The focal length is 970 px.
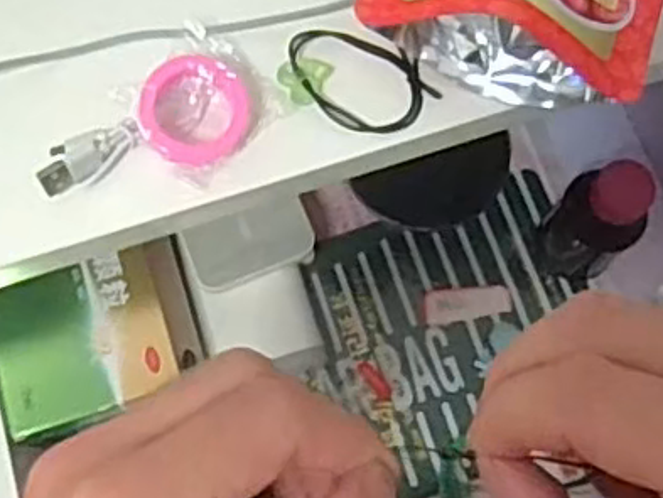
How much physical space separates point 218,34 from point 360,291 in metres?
0.181

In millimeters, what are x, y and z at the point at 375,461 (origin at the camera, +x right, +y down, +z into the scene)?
(11, 52, 249)

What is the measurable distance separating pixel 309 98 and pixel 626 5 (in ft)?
0.471

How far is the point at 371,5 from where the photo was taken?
1.322ft

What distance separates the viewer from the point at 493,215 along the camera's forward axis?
0.555 meters

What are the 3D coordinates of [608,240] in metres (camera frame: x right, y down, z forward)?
(0.140, -0.005, 0.492)

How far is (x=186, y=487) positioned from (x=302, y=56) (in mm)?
251

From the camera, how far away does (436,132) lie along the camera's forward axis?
42.2 centimetres

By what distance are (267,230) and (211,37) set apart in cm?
12.2

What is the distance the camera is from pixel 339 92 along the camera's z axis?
0.421 m

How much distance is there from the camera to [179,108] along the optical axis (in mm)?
412

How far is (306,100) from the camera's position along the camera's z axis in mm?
419

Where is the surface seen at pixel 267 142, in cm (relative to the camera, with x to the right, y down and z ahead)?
(-2.7, -4.6, 41.8)

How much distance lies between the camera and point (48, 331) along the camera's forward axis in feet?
1.553

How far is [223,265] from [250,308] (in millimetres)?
28

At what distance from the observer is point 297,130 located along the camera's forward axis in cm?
41.8

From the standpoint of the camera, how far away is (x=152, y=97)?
0.396 m
